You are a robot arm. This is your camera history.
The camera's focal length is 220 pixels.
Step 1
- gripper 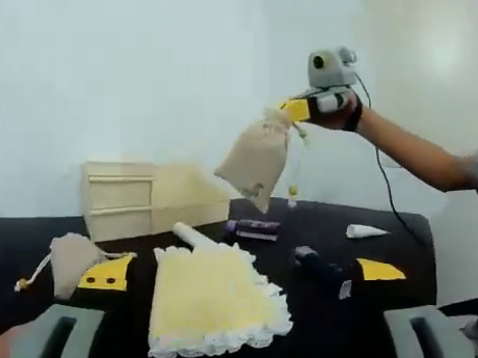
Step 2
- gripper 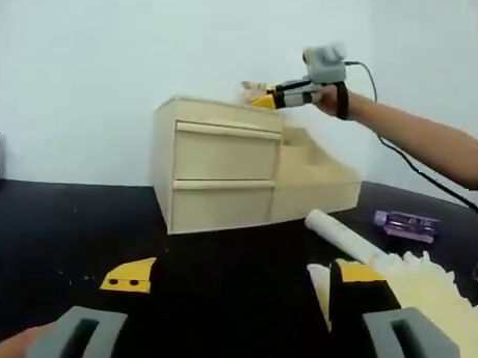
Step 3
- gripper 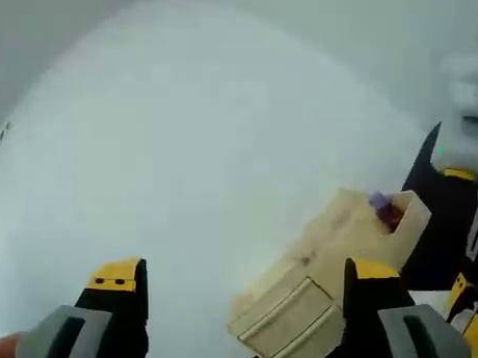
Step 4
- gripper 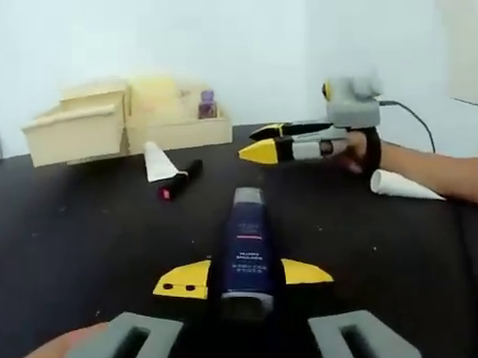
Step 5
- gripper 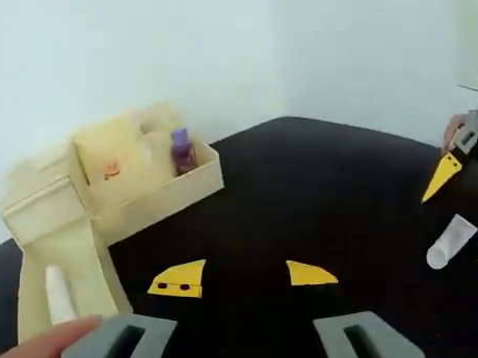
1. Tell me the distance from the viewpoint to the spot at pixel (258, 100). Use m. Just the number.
0.617
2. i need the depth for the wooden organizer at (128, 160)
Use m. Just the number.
0.355
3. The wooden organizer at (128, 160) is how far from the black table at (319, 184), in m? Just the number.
0.325
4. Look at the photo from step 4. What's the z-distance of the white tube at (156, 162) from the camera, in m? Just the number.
0.303
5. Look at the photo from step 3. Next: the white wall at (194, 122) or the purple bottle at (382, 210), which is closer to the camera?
purple bottle
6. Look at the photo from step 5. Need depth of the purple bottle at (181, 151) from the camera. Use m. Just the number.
0.334
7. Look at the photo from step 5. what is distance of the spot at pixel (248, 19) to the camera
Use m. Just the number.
0.498
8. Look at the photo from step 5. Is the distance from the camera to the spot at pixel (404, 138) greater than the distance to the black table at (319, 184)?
Yes.
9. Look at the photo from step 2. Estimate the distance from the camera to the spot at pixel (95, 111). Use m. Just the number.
0.331
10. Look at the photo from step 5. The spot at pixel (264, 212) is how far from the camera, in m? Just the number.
0.295
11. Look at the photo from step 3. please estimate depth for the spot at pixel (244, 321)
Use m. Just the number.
0.251
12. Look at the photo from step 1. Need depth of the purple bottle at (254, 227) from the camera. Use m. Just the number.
0.433
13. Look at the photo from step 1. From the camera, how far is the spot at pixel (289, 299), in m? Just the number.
0.220
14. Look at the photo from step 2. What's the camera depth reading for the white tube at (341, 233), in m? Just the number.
0.226
